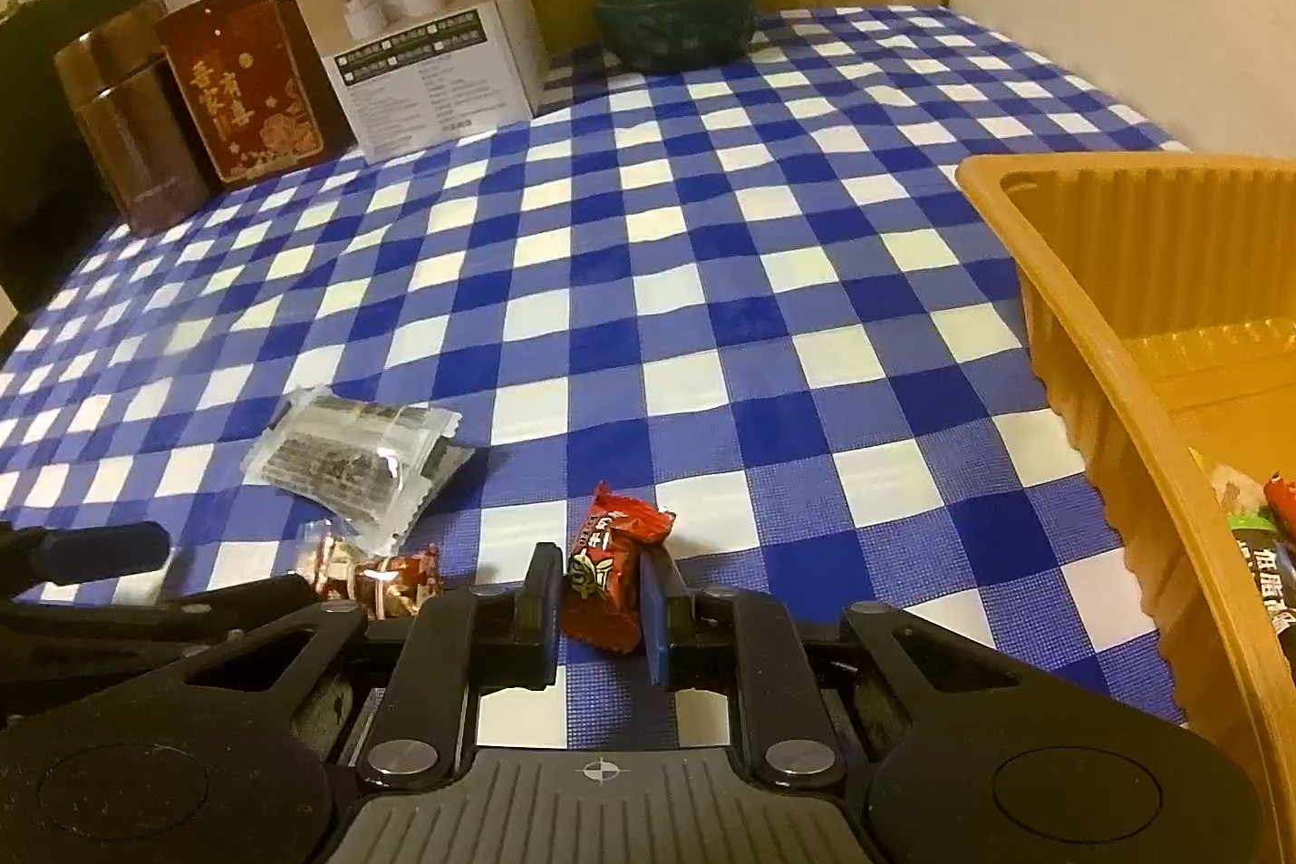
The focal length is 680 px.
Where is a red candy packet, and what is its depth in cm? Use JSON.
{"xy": [599, 596], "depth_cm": 13.5}
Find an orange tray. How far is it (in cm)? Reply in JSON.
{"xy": [1173, 276], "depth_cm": 18.0}
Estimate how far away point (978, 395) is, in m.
0.199
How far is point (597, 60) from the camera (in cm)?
51.1
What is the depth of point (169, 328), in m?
0.357
